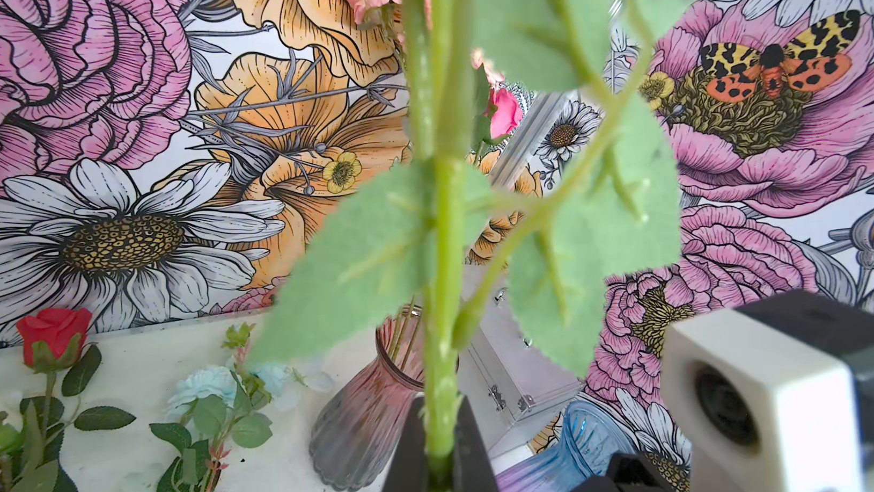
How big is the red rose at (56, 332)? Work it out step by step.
Real span ~ 6.2 cm
Endpoints: (51, 308), (64, 368)
Span in pixels = sqrt((64 - 51)**2 + (368 - 308)**2) = 61 px
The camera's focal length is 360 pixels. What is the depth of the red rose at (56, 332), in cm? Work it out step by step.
Distance from the camera = focal length * real span / span in pixels = 360 * 6.2 / 61 = 36.6 cm
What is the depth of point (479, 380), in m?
0.544
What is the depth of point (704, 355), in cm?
10.7
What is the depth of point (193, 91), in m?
0.357
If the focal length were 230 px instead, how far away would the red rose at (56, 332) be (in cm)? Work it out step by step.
Distance from the camera = focal length * real span / span in pixels = 230 * 6.2 / 61 = 23.4 cm
